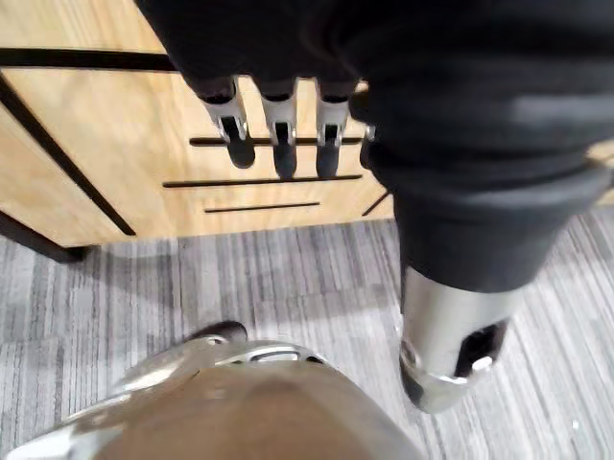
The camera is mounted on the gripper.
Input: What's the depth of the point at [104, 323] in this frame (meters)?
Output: ~0.554 meters
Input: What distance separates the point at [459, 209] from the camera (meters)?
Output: ~0.061 meters
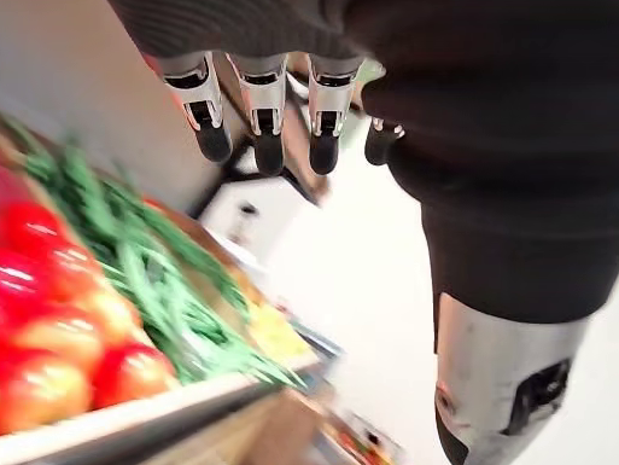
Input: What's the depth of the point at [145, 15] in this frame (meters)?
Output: ~0.087 meters
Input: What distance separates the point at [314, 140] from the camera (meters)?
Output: ~0.193 meters
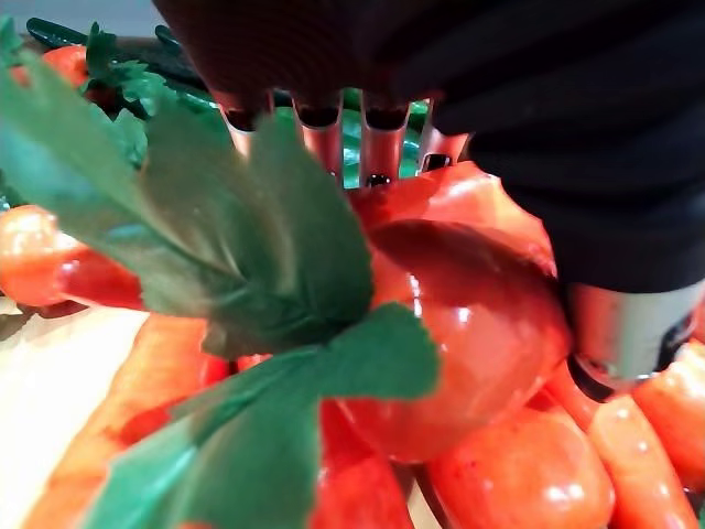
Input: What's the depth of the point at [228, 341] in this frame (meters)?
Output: ~0.077 meters
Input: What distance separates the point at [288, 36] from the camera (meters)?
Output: ~0.061 meters
